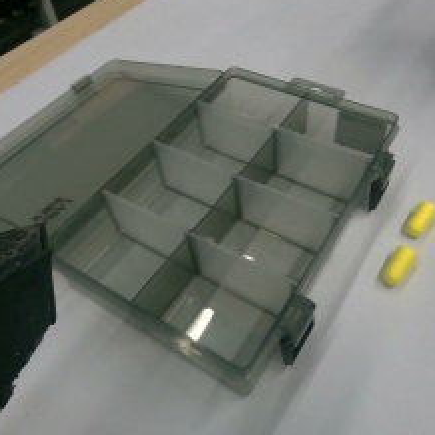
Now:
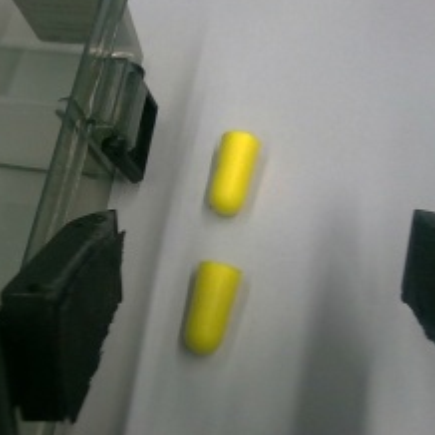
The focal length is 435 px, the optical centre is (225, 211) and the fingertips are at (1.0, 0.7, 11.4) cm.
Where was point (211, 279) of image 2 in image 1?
[402, 253]
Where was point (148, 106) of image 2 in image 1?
[388, 180]
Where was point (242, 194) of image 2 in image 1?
[424, 229]
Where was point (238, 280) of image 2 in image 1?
[415, 258]
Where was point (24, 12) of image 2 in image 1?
[337, 128]
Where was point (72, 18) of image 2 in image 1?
[358, 136]
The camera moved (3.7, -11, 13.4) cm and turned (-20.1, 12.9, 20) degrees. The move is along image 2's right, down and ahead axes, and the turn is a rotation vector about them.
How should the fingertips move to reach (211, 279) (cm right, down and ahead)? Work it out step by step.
Same point in image 1: (402, 253)
Lens distortion: small
Without the rotation = (402, 253) rotated by (20.1, -12.9, -20) degrees = (279, 56)
Disparity in y = 56 − 279 = -223 px
Pixels from centre = 56 − 211 = -155 px
Depth = (focal length × move down − pixels from centre × move ahead) / disparity = (435 × (-11) − (-155) × 13.4) / (-223) = (-4785 − (-2077)) / (-223) = -2708 / (-223) = 12.1 cm
Right of the camera = (x − centre x) × depth / focal length = (211 − 225) × 12.1 / 435 = -0.4 cm
Down from the camera = (y − centre y) × depth / focal length = (279 − 211) × 12.1 / 435 = 1.9 cm
Offset = (right, down, depth) − fingertips = (-0.4, 1.9, 12.1) − (1.0, 0.7, 11.4) = (-1.4, 1.2, 0.7) cm
If I closed now, would that point be between the fingertips? maybe
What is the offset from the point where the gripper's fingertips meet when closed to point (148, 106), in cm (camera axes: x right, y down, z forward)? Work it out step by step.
Same point in image 1: (388, 180)
Lens distortion: small
Without the rotation = (388, 180) rotated by (20.1, -12.9, -20) degrees = (247, -17)
Disparity in y = -17 − 106 = -123 px
Pixels from centre = -17 − 211 = -228 px
Depth = (focal length × move down − pixels from centre × move ahead) / disparity = (435 × (-11) − (-228) × 13.4) / (-123) = (-4785 − (-3055.2)) / (-123) = -1729.8 / (-123) = 14.1 cm
Right of the camera = (x − centre x) × depth / focal length = (148 − 225) × 14.1 / 435 = -2.5 cm
Down from the camera = (y − centre y) × depth / focal length = (106 − 211) × 14.1 / 435 = -3.4 cm
Offset = (right, down, depth) − fingertips = (-2.5, -3.4, 14.1) − (1.0, 0.7, 11.4) = (-3.5, -4.1, 2.7) cm
If I closed now, would that point be between the fingertips? no
